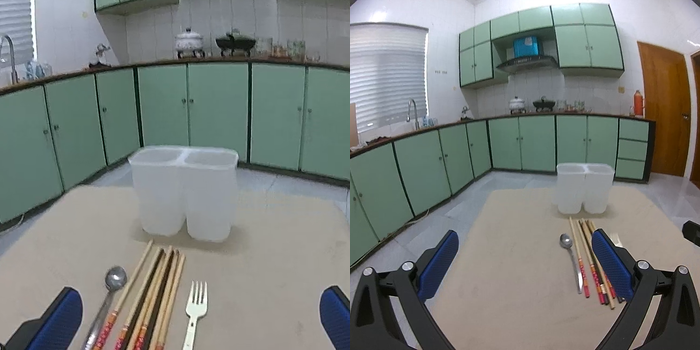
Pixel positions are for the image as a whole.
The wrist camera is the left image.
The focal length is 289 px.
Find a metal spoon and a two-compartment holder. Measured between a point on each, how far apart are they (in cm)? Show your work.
Metal spoon: at (105, 307), depth ~ 31.4 cm
Two-compartment holder: at (184, 192), depth ~ 40.0 cm
Gap in the image plane ~ 16.6 cm
Depth gap = 40.0 - 31.4 = 8.6 cm
Straight-line distance = sqrt(gap in the image plane**2 + depth gap**2) = sqrt(16.6**2 + 8.6**2) = 18.7 cm
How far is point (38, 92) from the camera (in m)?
1.33
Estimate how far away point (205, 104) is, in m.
1.92
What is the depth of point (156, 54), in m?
2.44
